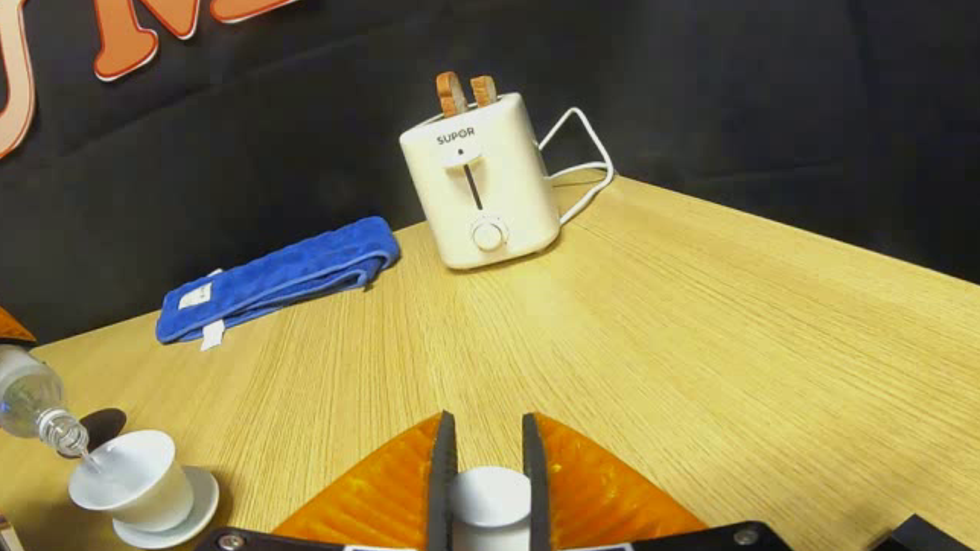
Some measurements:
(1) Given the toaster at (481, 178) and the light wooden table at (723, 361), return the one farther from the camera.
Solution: Looks like the toaster.
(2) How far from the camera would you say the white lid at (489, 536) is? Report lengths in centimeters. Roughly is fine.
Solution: 8 centimeters from the camera.
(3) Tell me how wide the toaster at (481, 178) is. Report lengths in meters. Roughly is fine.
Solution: Roughly 0.12 meters.
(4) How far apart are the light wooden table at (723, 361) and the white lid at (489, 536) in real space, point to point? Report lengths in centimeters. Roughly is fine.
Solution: 18 centimeters or so.
